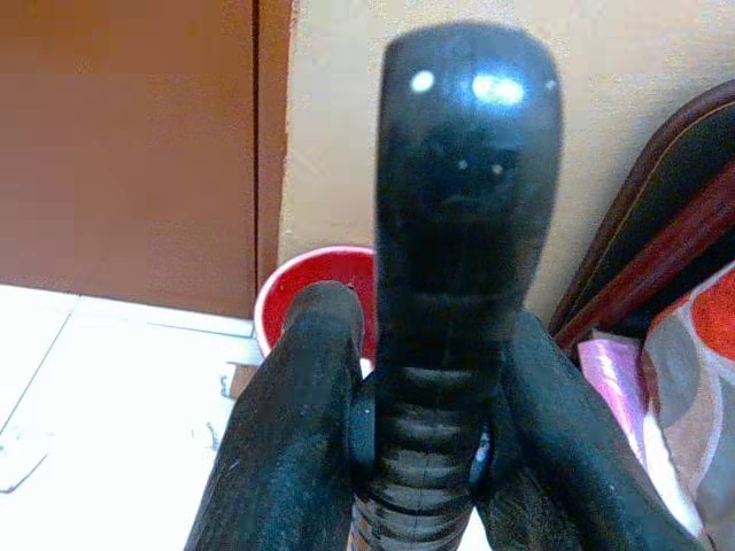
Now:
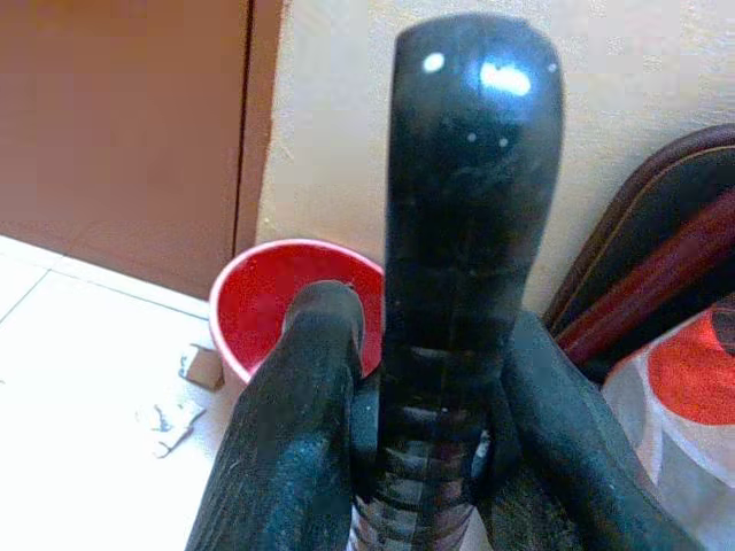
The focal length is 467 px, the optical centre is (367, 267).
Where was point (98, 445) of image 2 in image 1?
[159, 476]
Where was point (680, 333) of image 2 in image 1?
[720, 282]
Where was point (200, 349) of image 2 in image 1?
[238, 366]
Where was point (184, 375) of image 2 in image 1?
[227, 394]
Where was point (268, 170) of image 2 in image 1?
[286, 182]
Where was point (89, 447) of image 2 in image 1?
[151, 479]
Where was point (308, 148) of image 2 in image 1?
[326, 155]
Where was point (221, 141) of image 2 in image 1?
[235, 160]
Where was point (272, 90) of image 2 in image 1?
[285, 103]
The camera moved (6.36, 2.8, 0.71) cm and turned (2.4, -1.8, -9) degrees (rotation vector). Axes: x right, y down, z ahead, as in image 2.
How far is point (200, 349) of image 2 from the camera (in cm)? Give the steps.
Same point in image 1: (238, 366)
Lens distortion: small
With the camera's turn undone = (238, 366) rotated by (-2.4, 1.8, 9) degrees = (237, 365)
Shift in x = 237 - 200 = 37 px
Pixels from centre = 237 - 367 = -130 px
Depth = (focal length · move right - pixels from centre · move ahead) / shift = (467 · 6.36 - (-130) · 0.71) / 37 = (2970.12 - (-92.3)) / 37 = 3062.42 / 37 = 82.8 cm
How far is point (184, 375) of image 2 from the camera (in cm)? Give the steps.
Same point in image 1: (227, 394)
Lens distortion: small
With the camera's turn undone = (227, 394) rotated by (-2.4, 1.8, 9) degrees = (222, 391)
Shift in x = 222 - 184 = 38 px
Pixels from centre = 222 - 367 = -145 px
Depth = (focal length · move right - pixels from centre · move ahead) / shift = (467 · 6.36 - (-145) · 0.71) / 38 = (2970.12 - (-102.95)) / 38 = 3073.07 / 38 = 80.9 cm
